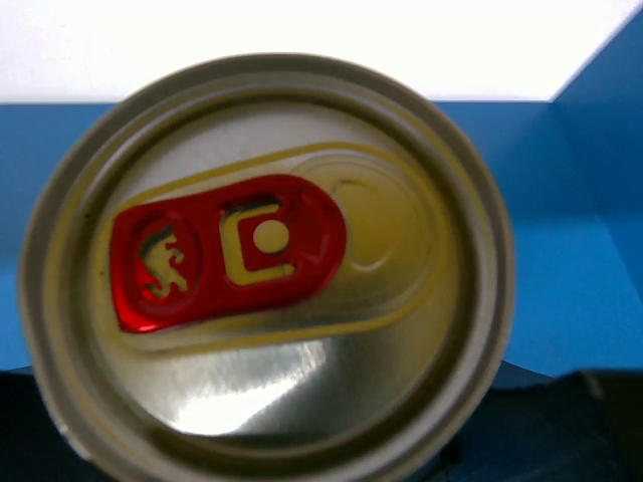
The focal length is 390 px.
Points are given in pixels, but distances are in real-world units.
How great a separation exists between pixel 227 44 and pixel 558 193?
0.723ft

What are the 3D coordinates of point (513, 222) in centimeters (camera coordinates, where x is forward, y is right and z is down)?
(21.7, 10.7, -1.2)

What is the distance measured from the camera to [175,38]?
0.240 meters

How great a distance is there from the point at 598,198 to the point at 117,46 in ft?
0.984

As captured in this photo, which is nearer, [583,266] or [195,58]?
[583,266]

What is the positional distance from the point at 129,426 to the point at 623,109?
0.890 ft

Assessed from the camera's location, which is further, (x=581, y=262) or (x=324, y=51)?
(x=324, y=51)

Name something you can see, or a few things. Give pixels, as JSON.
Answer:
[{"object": "silver can", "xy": [266, 266]}]

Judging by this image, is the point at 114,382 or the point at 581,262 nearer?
the point at 114,382

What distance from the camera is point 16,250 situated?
171 mm

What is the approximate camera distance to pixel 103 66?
0.224m

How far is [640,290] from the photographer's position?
0.211 metres

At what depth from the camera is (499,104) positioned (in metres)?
0.251

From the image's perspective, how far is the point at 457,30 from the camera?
282 millimetres

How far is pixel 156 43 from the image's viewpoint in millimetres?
237

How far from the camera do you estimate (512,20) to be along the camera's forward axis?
294 millimetres

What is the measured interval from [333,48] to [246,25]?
58 millimetres

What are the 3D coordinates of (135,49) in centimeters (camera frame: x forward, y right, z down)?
(23.2, -11.0, -11.6)
